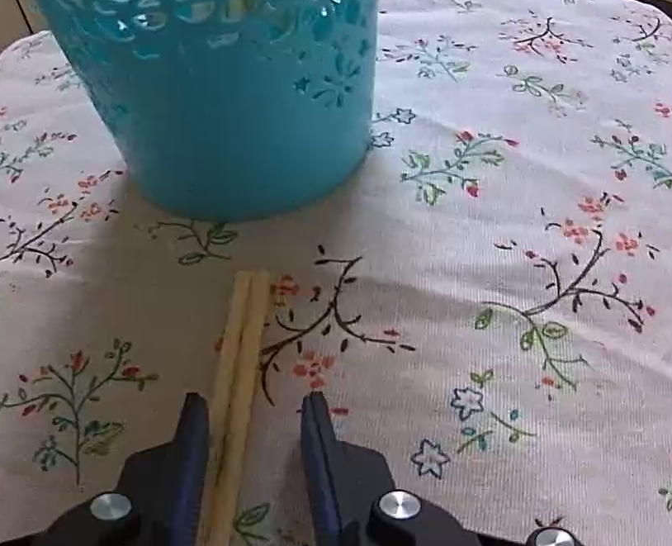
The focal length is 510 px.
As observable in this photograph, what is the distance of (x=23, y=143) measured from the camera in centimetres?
22.2

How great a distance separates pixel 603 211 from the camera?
0.555 feet

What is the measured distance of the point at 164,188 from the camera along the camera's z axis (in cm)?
17.1

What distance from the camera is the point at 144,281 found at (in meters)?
0.162

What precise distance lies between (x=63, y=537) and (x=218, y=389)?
0.241 feet

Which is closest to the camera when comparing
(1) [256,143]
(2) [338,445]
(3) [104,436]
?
(2) [338,445]

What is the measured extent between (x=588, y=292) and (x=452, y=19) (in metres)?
0.190

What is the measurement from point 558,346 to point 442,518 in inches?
3.16

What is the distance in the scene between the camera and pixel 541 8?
0.886 ft

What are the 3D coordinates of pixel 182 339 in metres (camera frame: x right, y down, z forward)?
(-0.046, 0.020, 0.147)

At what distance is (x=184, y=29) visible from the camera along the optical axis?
11.1cm

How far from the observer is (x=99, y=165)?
0.204 metres

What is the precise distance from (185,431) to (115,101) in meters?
0.101

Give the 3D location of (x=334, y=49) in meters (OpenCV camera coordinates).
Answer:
(0.001, -0.065, 0.138)

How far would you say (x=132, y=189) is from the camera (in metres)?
0.192

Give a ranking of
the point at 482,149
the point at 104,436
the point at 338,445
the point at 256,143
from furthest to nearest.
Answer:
the point at 482,149
the point at 256,143
the point at 104,436
the point at 338,445

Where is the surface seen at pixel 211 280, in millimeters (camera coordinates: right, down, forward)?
(-40, 2, 160)

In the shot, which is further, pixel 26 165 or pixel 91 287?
pixel 26 165

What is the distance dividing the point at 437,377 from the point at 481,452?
0.080ft

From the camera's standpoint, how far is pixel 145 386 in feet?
0.452

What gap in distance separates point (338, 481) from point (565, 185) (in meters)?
0.144

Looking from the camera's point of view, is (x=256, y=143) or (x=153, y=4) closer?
(x=153, y=4)

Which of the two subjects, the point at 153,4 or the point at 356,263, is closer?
the point at 153,4
